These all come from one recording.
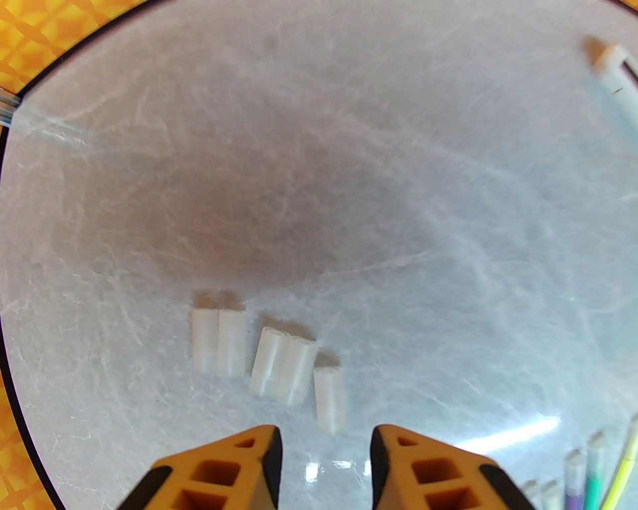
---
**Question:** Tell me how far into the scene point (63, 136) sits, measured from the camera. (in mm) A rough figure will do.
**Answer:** 211

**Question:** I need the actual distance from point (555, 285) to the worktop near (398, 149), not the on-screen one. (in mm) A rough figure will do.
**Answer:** 123

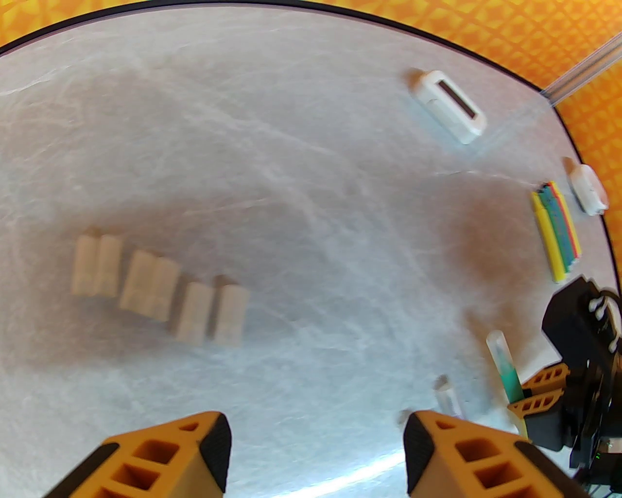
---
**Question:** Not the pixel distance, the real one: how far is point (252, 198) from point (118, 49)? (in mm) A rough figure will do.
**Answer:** 214

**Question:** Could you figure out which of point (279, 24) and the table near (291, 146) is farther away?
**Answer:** point (279, 24)

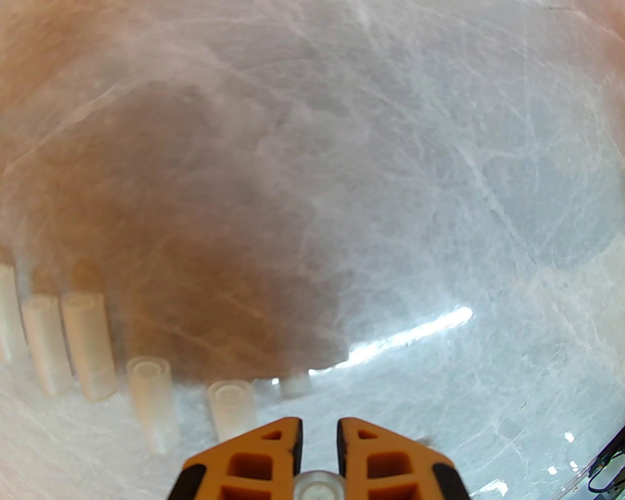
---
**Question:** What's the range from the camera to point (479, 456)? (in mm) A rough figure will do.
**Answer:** 144

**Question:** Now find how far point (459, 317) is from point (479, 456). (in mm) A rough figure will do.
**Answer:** 106

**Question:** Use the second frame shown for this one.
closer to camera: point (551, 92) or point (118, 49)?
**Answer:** point (118, 49)

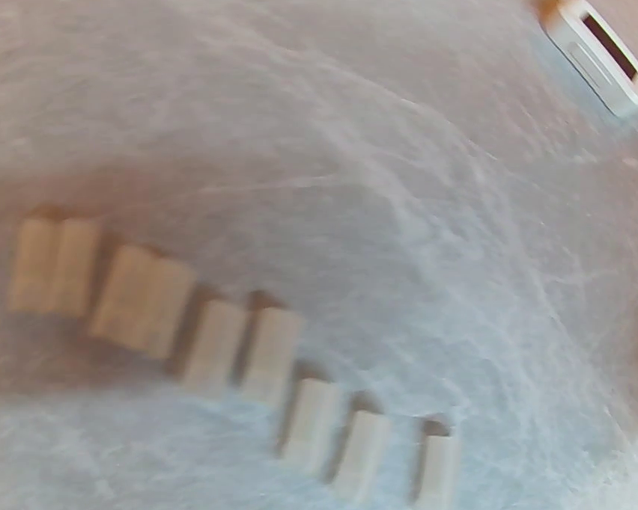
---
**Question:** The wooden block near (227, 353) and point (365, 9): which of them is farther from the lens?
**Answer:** point (365, 9)

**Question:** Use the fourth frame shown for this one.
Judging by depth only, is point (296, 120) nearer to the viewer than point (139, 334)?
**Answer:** nope

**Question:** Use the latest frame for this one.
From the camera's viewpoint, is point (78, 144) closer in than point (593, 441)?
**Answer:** yep

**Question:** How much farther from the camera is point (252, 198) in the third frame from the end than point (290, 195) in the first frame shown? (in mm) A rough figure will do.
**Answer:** 37

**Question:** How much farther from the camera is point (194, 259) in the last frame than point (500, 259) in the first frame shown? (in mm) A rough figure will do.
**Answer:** 30

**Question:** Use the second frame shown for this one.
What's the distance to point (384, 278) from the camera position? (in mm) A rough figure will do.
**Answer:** 236

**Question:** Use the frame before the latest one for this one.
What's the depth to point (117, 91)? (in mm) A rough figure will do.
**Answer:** 75

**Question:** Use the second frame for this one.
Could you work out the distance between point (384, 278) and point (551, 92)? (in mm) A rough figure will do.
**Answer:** 749

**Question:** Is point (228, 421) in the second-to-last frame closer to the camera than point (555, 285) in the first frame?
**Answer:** yep

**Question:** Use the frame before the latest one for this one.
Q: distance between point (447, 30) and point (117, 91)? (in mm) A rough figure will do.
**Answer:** 111

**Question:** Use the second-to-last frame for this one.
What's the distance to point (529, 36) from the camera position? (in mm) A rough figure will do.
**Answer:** 85

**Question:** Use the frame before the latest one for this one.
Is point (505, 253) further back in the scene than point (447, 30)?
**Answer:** yep

